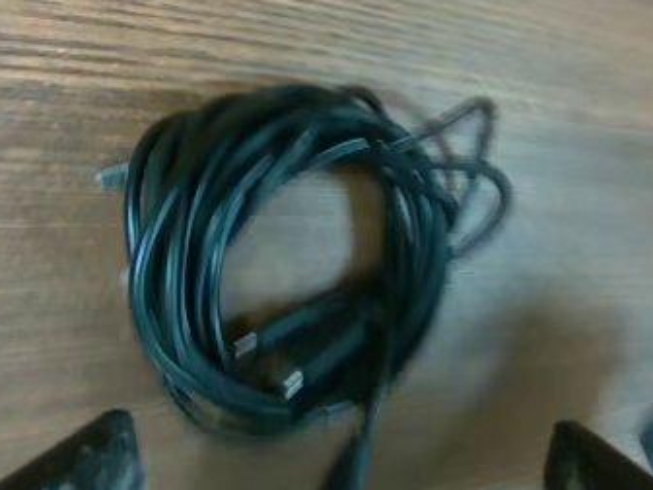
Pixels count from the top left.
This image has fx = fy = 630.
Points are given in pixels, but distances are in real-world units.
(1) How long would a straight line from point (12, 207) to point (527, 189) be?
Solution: roughly 162 mm
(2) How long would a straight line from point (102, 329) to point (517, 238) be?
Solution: roughly 141 mm
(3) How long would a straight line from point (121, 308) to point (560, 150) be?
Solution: roughly 159 mm
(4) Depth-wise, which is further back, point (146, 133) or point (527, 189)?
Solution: point (527, 189)
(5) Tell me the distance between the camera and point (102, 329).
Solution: roughly 159 mm
